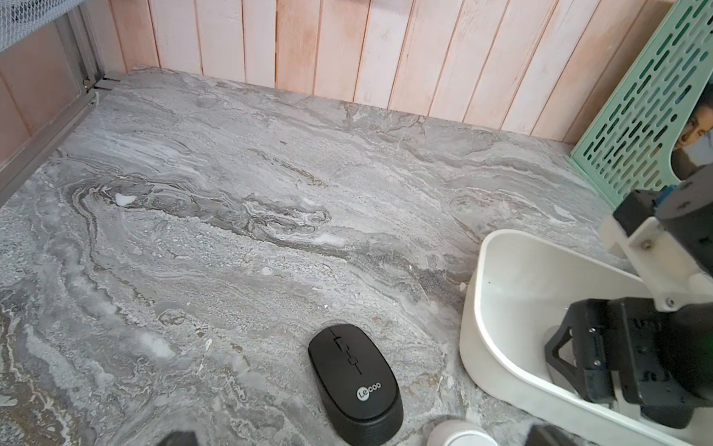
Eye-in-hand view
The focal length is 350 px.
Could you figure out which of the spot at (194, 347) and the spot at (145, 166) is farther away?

I'd go with the spot at (145, 166).

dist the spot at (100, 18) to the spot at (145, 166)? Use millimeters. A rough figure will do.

I'd say 281 millimetres.

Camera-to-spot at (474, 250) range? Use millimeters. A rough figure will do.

Roughly 418 millimetres from the viewpoint.

